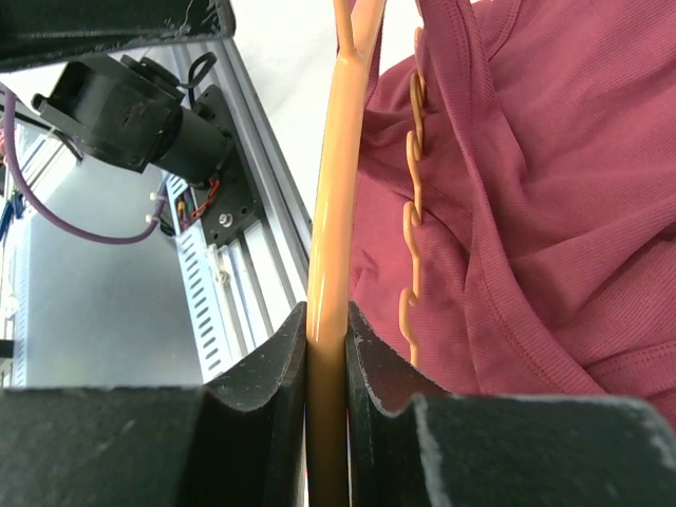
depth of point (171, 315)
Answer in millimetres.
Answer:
~414 mm
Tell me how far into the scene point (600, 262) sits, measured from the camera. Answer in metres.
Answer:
~0.182 m
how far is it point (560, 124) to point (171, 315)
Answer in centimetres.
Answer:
~37.0 cm
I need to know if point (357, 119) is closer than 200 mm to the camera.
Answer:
yes
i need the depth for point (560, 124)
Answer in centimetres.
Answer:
~22.3 cm
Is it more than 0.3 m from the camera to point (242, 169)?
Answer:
yes
